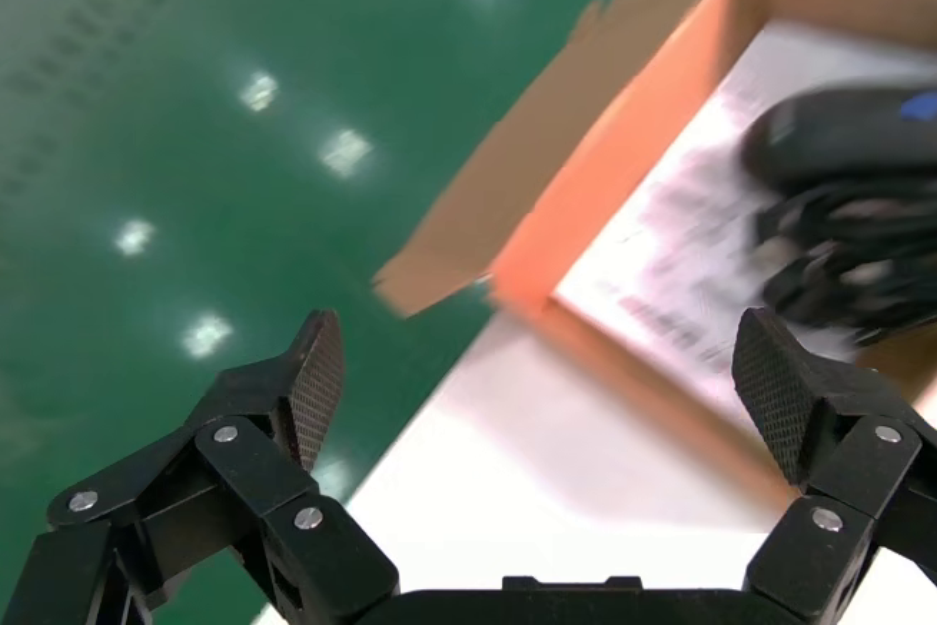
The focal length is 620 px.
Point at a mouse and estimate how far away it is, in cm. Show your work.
Position in the image: (851, 132)
Endpoints: (854, 87), (865, 178)
Apparent span = √((865 - 854)² + (178 - 87)²) = 92 px
Real span ≈ 4.3 cm
Distance from the camera = focal length × real span / apparent span = 620 × 4.3 / 92 = 29.0 cm
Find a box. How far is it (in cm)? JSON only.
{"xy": [565, 156], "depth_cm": 33.7}
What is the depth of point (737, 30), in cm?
35.7
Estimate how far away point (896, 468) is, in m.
0.09
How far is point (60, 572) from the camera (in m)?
0.08
